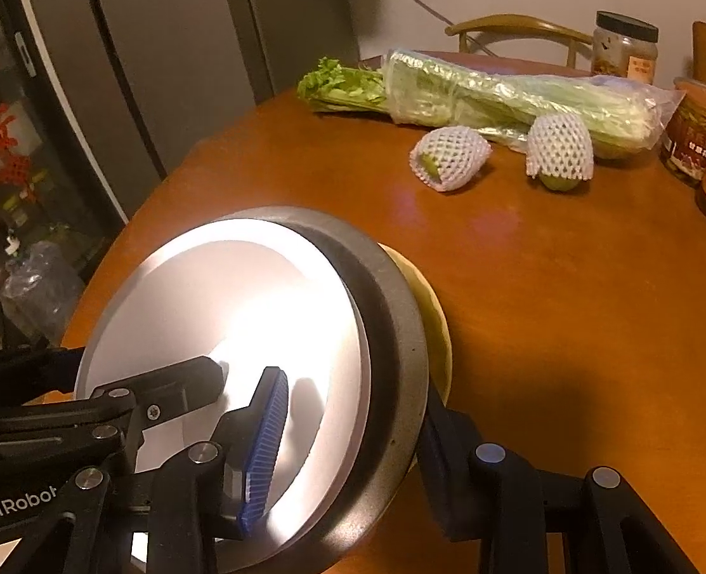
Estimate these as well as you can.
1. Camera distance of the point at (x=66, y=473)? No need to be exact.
Approx. 6 cm.
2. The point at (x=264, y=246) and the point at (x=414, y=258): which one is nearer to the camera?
The point at (x=264, y=246).
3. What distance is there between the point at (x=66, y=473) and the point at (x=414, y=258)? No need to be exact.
Approx. 25 cm.
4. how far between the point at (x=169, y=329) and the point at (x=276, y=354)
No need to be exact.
Approx. 4 cm.
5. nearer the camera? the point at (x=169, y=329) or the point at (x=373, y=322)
The point at (x=373, y=322).
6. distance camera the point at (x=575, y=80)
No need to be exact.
Approx. 31 cm.
